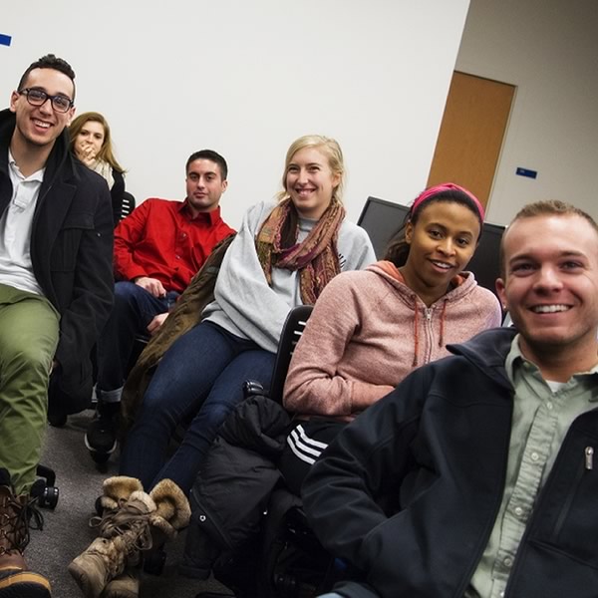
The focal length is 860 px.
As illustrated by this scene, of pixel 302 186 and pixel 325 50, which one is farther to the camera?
pixel 325 50

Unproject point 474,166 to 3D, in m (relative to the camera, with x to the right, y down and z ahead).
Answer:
(1.57, -1.18, 7.64)

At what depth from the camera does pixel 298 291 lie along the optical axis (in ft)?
9.29

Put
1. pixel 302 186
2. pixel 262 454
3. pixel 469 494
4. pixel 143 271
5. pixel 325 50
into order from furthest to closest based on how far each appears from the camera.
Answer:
pixel 325 50 > pixel 143 271 > pixel 302 186 > pixel 262 454 > pixel 469 494

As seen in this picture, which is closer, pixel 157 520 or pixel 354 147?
pixel 157 520

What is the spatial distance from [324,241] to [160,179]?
217 centimetres

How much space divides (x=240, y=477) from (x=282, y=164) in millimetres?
3309

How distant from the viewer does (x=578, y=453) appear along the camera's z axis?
1.24 metres

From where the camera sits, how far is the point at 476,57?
739 cm

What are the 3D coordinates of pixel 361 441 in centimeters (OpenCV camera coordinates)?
(10, 23, 141)

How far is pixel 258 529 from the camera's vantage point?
1915mm

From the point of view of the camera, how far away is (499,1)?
732cm

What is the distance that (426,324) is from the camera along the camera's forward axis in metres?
2.12

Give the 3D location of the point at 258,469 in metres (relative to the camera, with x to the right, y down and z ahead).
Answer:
(-0.09, 0.39, 1.94)

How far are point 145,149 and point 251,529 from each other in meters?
3.25

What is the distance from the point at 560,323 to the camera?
1315 millimetres

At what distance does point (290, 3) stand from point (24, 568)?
12.3ft

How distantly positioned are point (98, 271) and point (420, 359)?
102 cm

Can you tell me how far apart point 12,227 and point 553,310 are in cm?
171

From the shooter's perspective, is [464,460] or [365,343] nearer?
[464,460]

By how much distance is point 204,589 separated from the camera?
94.7 inches

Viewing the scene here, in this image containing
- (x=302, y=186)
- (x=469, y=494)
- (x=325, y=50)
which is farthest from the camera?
(x=325, y=50)

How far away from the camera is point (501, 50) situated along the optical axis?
7.44 metres
